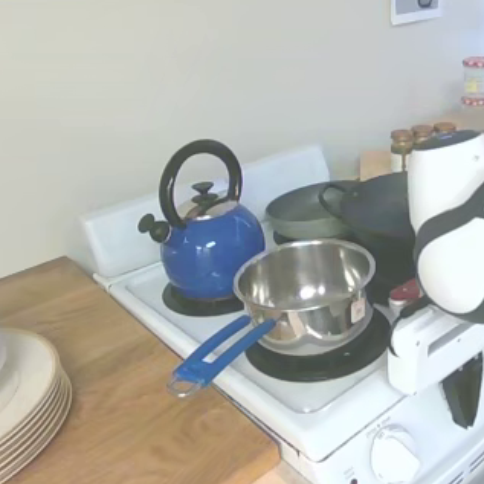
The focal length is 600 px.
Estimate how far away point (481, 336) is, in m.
0.667
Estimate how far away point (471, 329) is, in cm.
65.2
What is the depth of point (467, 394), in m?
0.684
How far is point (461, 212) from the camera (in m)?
0.468
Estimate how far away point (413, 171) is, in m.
0.597
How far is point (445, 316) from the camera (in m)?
0.621
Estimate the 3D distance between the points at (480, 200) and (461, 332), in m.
0.240
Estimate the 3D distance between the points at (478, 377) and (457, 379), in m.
0.040
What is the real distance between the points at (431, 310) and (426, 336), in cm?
3.1
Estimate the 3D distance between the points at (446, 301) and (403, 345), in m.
0.129
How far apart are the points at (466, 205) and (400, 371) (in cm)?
22.7
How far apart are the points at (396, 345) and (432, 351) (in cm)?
4.4
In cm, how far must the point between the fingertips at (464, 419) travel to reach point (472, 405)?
2.6
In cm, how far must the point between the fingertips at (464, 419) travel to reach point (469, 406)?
2.9
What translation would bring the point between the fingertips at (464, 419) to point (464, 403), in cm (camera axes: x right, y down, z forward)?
-0.6, -2.7, -2.6
